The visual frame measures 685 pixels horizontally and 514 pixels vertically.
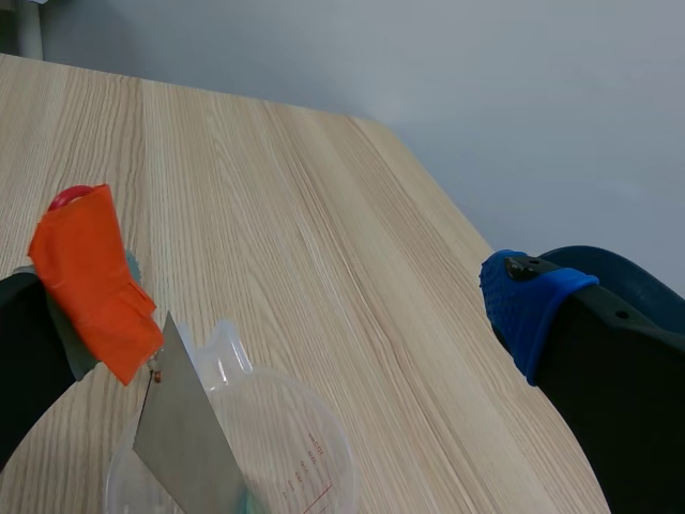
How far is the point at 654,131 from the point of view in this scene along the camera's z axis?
2.029ft

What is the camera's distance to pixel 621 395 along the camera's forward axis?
0.234 feet

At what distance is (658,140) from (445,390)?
564 millimetres

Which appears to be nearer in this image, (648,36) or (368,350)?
(368,350)

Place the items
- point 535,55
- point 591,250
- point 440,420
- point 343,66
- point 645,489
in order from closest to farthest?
1. point 645,489
2. point 440,420
3. point 591,250
4. point 535,55
5. point 343,66

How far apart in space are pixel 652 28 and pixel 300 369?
0.64 metres

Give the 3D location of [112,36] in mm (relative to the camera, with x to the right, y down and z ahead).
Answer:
(-414, -383, 726)

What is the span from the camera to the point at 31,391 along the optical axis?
83 millimetres

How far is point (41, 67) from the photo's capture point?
1.601ft

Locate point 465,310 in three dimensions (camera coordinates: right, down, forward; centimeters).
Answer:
(11.5, 5.5, 41.6)

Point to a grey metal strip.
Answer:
(188, 439)

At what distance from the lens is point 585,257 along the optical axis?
0.47 meters

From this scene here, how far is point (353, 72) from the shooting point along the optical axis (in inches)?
26.77

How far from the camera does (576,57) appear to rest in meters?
0.59

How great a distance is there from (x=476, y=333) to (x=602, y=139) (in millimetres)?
448

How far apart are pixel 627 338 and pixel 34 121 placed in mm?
516

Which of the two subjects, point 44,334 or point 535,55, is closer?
point 44,334

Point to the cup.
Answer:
[268, 449]

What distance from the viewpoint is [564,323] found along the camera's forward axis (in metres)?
0.09
